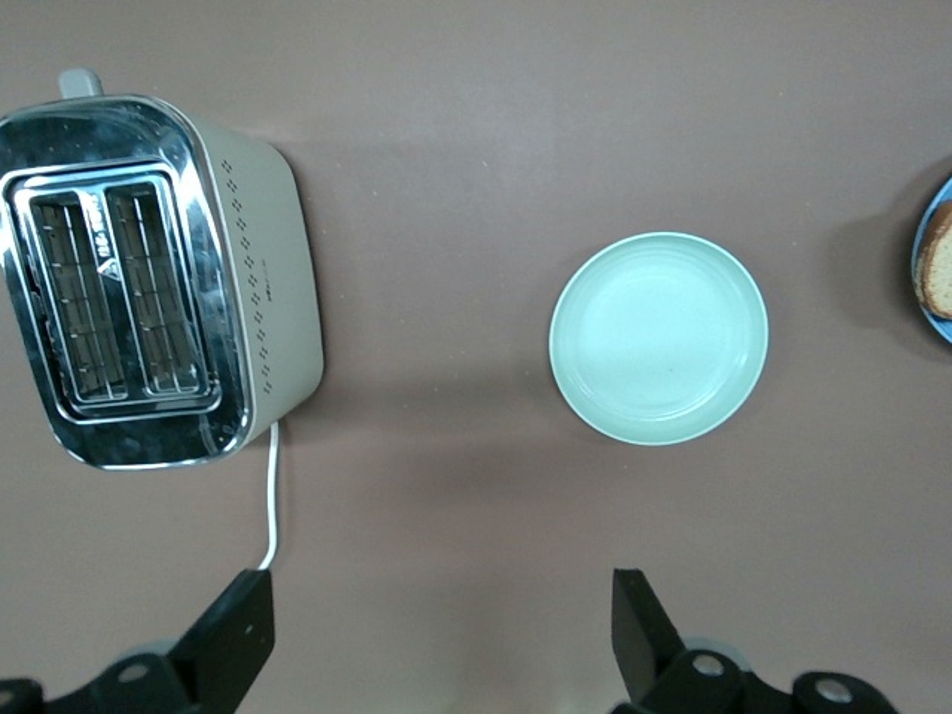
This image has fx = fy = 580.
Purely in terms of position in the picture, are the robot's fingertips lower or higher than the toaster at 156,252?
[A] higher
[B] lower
B

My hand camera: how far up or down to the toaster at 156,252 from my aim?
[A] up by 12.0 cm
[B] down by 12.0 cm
A

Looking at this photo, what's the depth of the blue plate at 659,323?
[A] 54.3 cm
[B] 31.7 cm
A

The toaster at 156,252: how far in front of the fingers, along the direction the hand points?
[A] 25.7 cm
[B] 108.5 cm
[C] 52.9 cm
A

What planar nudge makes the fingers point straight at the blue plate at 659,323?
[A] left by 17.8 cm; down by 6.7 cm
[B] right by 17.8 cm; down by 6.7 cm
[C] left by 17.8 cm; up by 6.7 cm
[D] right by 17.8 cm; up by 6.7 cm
D

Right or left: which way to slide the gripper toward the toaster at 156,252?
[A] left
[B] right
A

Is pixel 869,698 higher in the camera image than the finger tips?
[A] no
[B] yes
A

